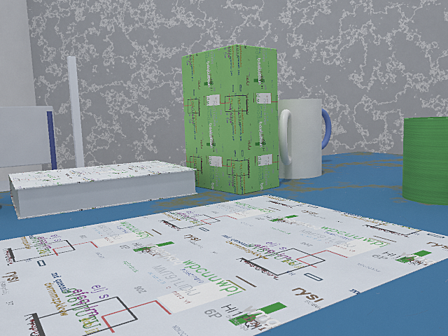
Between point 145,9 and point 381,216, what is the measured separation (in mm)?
4126

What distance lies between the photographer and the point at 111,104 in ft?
13.862

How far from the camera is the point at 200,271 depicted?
0.222m

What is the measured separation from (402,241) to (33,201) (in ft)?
0.996

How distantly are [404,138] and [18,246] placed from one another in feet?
1.120

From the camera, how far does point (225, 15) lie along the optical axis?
3.854 m

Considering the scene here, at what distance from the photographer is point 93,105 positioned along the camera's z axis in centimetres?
427.0

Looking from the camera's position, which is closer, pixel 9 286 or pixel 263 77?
pixel 9 286

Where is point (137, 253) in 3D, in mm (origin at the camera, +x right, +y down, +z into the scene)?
(-55, 54, 257)

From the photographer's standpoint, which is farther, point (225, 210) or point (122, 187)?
point (122, 187)

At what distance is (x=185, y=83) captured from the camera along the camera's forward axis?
1.583ft

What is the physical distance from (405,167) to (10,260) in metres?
0.337

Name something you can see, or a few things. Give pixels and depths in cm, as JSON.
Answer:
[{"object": "box", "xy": [232, 118], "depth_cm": 42.7}, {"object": "book", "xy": [97, 187], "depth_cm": 39.0}]

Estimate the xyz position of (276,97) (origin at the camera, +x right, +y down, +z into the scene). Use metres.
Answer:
(0.059, -0.079, 0.456)

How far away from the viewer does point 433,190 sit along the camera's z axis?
1.174 ft

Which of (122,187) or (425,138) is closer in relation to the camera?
(425,138)

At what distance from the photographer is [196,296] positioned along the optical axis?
0.192m

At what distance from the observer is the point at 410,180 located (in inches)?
14.81
